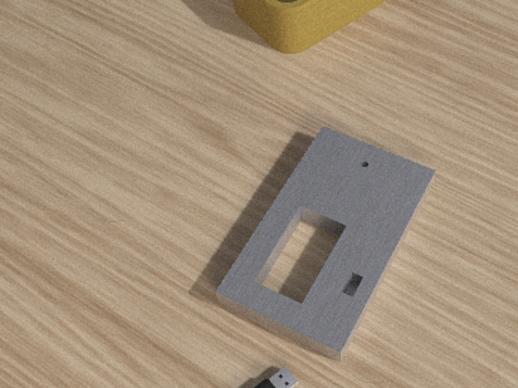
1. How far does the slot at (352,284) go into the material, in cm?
1
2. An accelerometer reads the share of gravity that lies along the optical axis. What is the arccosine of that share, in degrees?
33
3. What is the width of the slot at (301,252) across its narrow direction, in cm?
3
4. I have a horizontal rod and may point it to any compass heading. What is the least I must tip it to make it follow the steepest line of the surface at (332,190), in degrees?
0
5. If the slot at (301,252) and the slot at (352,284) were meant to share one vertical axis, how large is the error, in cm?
4
